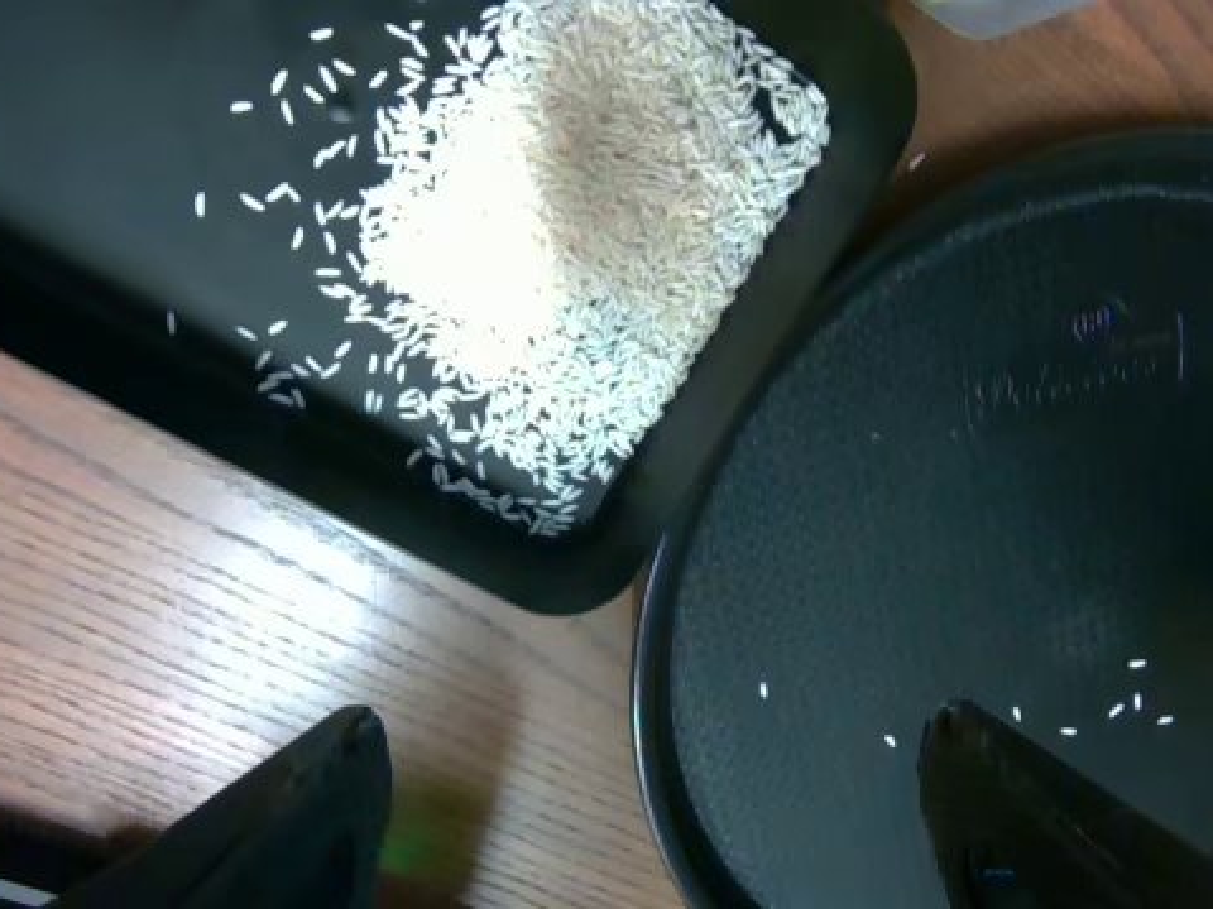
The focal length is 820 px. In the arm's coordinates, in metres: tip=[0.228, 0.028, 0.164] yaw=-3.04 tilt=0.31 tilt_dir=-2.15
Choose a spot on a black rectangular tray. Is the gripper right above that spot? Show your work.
Black rectangular tray: pixel (41, 130)
Spot straight below the gripper: (546, 448)
Gap right in the image ≈ -0.132 m
Gap up in the image ≈ 0.091 m
Image right, in the arm's axes = (cos(yaw), sin(yaw)) = (cos(-3.04), sin(-3.04)) = (-0.995, -0.101)
Image up, in the arm's axes = (-sin(yaw), cos(yaw)) = (0.101, -0.995)
Move = gap right * image right + gap up * image up = -0.132 * (-0.995, -0.101) + 0.091 * (0.101, -0.995) = (0.141, -0.077) m
Goal = tip + move = (0.228, 0.028) + (0.141, -0.077) = (0.369, -0.049) m
Distance to move = sqrt(0.141^2 + (-0.077)^2) = 0.161 m
Lined up (within 0.02 m)? 0.161 >= 0.02, so no
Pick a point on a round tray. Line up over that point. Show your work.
Round tray: pixel (1024, 491)
Spot straight below the gripper: (546, 448)
Gap right in the image ≈ 0.171 m
Gap up in the image ≈ -0.020 m
Image right, in the arm's axes = (cos(yaw), sin(yaw)) = (cos(-3.04), sin(-3.04)) = (-0.995, -0.101)
Image up, in the arm's axes = (-sin(yaw), cos(yaw)) = (0.101, -0.995)
Move = gap right * image right + gap up * image up = 0.171 * (-0.995, -0.101) + (-0.020) * (0.101, -0.995) = (-0.172, 0.003) m
Goal = tip + move = (0.228, 0.028) + (-0.172, 0.003) = (0.056, 0.031) m
Distance to move = sqrt((-0.172)^2 + 0.003^2) = 0.172 m
Already lined up (within 0.02 m)? 0.172 >= 0.02, so no
